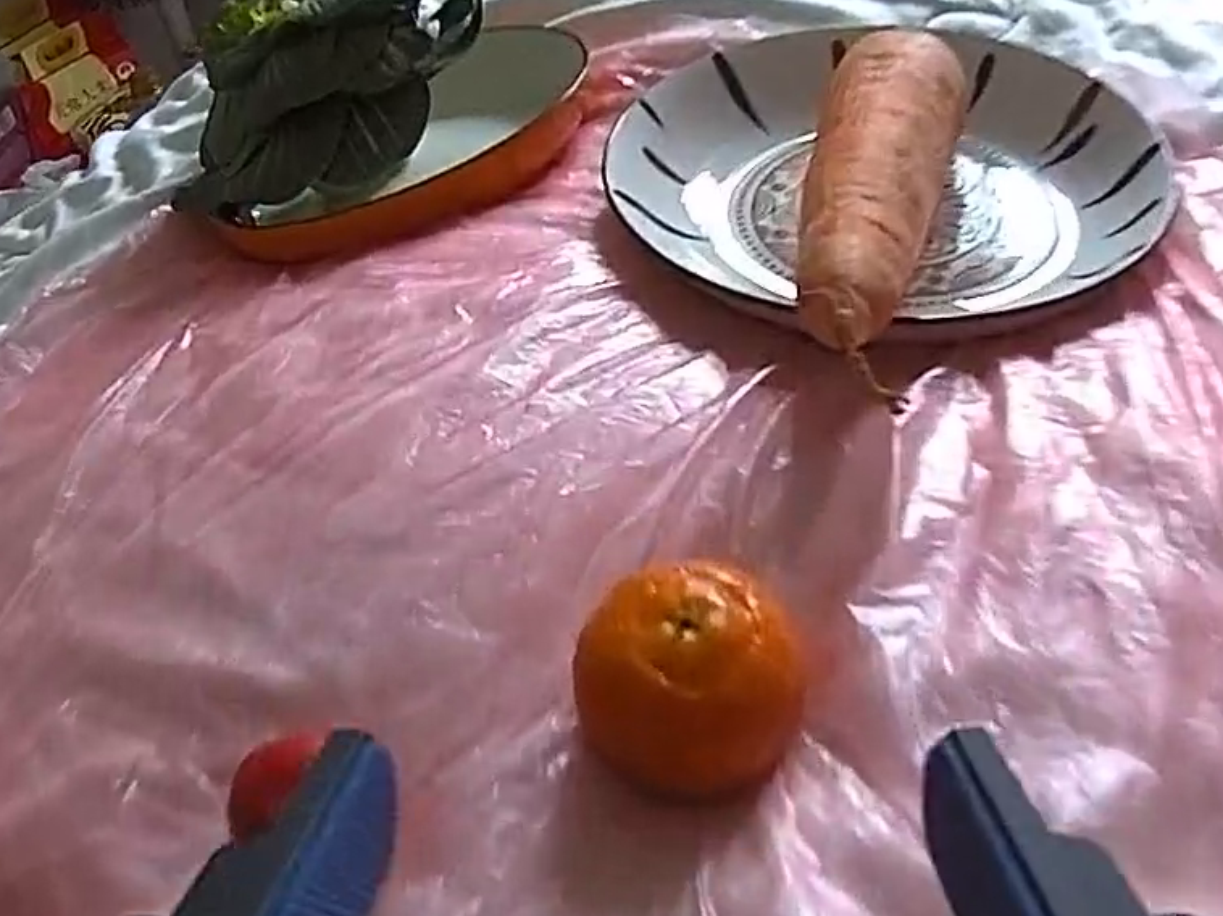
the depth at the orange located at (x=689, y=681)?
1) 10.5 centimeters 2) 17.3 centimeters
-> 2
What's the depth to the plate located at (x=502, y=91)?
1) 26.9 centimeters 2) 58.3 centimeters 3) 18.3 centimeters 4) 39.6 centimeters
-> 4
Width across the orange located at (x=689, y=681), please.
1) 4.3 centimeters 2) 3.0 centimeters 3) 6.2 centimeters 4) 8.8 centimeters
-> 1
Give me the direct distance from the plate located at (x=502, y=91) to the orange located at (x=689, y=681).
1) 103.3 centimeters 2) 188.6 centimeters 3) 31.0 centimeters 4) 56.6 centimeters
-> 3
